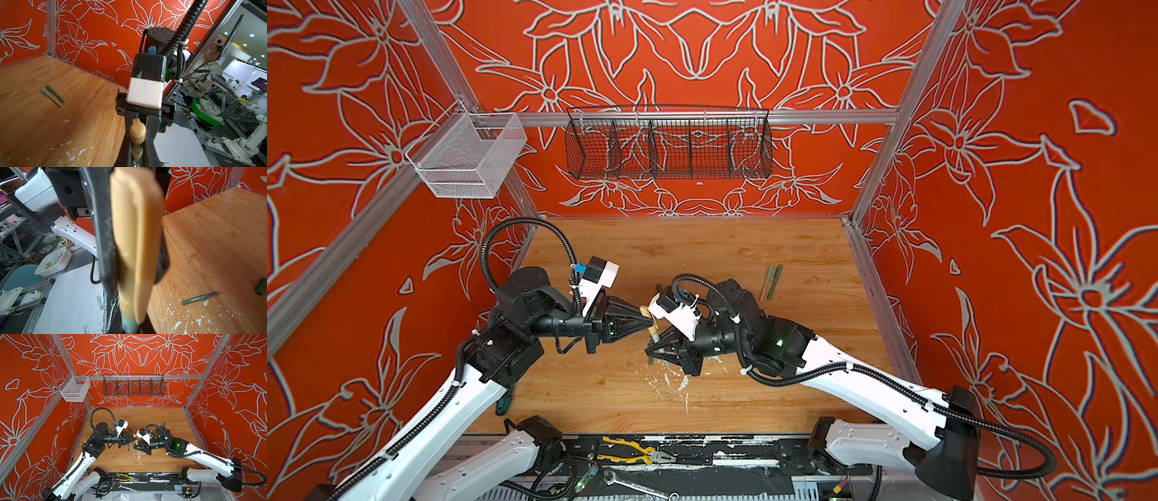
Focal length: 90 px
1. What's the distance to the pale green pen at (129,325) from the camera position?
2.4 inches
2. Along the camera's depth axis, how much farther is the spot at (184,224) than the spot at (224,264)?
6.9 inches
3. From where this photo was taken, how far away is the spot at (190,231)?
19.1 inches
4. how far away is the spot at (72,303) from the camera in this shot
18.3 inches
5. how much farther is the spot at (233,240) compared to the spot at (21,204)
6.4 inches
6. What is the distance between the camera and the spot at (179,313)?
12.3 inches
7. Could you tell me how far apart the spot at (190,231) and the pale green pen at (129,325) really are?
20.9 inches
